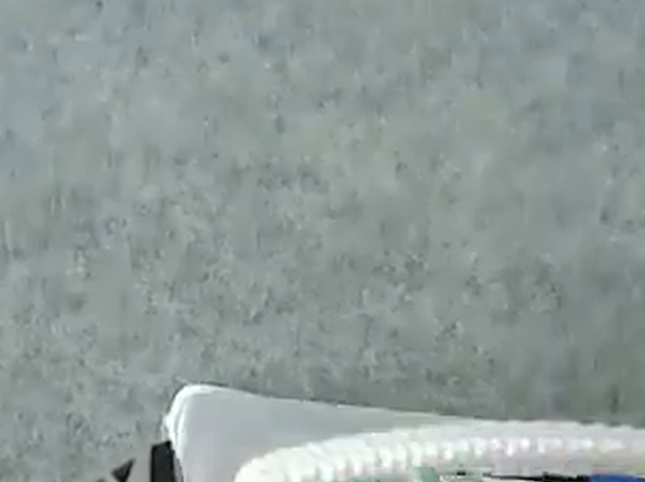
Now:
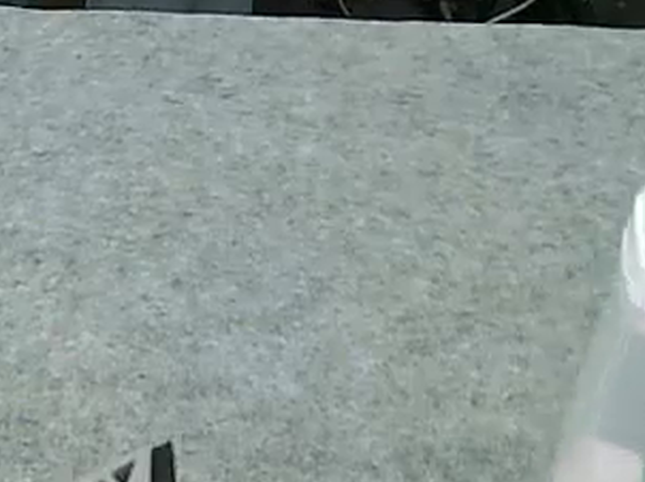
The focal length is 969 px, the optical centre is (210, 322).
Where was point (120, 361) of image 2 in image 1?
[191, 134]
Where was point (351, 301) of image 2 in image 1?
[472, 79]
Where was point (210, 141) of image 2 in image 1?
out of view
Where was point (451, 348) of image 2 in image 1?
[588, 146]
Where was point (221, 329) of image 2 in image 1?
[313, 104]
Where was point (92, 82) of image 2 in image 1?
out of view
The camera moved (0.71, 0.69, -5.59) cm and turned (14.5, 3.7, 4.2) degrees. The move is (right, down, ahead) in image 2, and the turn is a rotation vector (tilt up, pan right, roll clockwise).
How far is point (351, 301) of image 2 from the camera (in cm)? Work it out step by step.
In image 1: (472, 79)
Lens distortion: small
Corrected for the turn = (472, 79) rotated by (-14.5, -3.7, -4.2) degrees = (390, 315)
Parallax in x = 390 - 351 = 39 px
Pixels from centre = 390 - 210 = 180 px
Depth = (focal length × move right - pixels from centre × move ahead) / parallax = (969 × 0.71 - 180 × (-5.59)) / 39 = (687.99 - (-1006.2)) / 39 = 1694.19 / 39 = 43.4 cm
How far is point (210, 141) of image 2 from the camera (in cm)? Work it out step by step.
In image 1: out of view, so can't triangulate
Depth ≈ 49.1 cm
